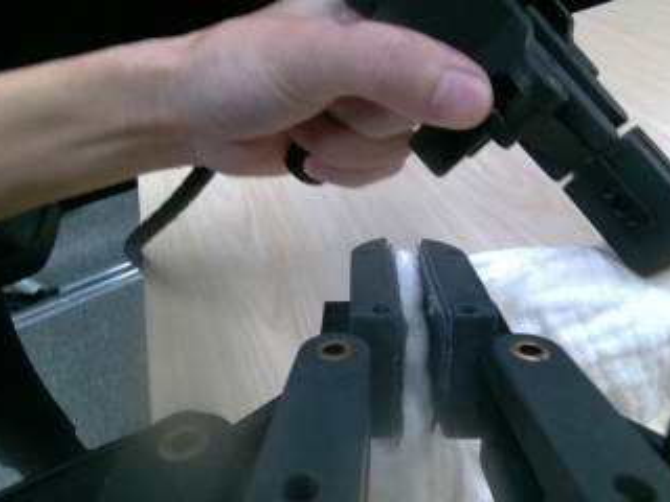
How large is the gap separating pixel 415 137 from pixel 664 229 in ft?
0.272

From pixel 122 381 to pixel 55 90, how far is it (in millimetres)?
1021

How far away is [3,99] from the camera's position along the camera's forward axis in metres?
0.197

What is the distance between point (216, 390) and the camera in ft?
0.772

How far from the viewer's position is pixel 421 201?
0.306 meters

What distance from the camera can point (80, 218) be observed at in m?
1.573

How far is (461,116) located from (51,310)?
1.421 metres

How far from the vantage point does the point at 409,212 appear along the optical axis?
0.987 ft

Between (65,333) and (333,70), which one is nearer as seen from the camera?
(333,70)

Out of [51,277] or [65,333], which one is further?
[51,277]

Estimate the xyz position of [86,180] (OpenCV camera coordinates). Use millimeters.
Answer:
(-112, -32, 213)

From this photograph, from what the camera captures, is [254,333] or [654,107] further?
[654,107]

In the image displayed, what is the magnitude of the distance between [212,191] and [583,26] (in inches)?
15.82

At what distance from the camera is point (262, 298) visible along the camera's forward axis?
0.274 m

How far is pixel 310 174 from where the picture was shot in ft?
0.633

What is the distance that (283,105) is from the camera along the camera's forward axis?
0.154 m

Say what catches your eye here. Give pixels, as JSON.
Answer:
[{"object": "cloth", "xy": [612, 314]}]

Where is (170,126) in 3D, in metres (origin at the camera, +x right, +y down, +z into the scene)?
(-0.065, -0.050, 0.185)
